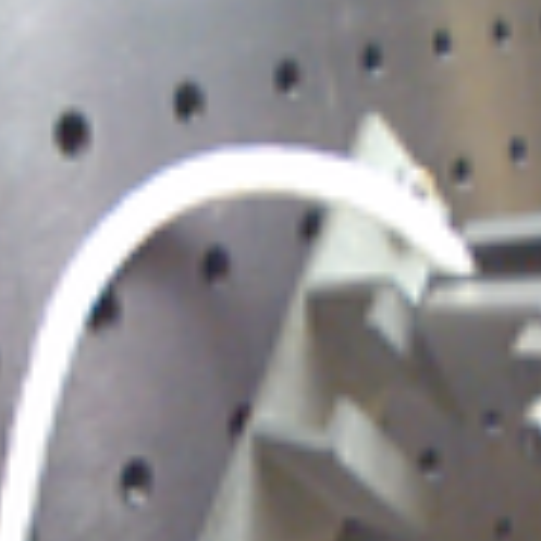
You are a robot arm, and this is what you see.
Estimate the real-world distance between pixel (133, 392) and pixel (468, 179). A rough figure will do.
Approx. 4 in.
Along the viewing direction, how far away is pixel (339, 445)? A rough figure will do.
Approx. 5 in.
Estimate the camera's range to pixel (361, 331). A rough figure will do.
Approx. 6 in.
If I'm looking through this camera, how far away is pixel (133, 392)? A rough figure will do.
Approx. 6 in.
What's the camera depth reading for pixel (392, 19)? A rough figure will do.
Approx. 7 in.
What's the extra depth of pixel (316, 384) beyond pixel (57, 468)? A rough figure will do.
Approx. 1 in.
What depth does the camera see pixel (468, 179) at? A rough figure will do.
Approx. 8 in.
